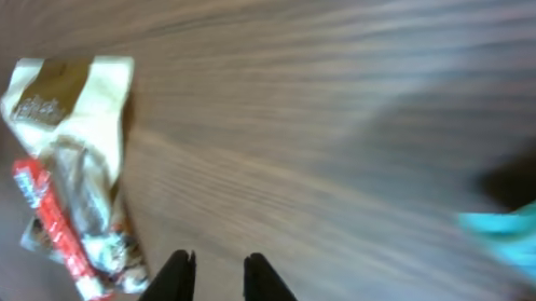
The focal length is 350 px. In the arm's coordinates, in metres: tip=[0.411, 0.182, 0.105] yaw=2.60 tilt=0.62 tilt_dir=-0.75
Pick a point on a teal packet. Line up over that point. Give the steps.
Teal packet: pixel (526, 230)
Going straight down, the gripper lands at: (346, 154)
Gap right in the image: about 0.073 m
Gap up in the image: about -0.006 m
Image right, in the arm's axes = (cos(yaw), sin(yaw)) = (cos(2.60), sin(2.60)) = (-0.857, 0.516)
Image up, in the arm's axes = (-sin(yaw), cos(yaw)) = (-0.516, -0.857)
Move = gap right * image right + gap up * image up = 0.073 * (-0.857, 0.516) + (-0.006) * (-0.516, -0.857) = (-0.059, 0.043) m
New position = tip + move = (0.411, 0.182) + (-0.059, 0.043) = (0.352, 0.225) m
Distance to move = sqrt((-0.059)^2 + 0.043^2) = 0.073 m
Lined up before moving (within 0.02 m)? 0.073 >= 0.02, so no
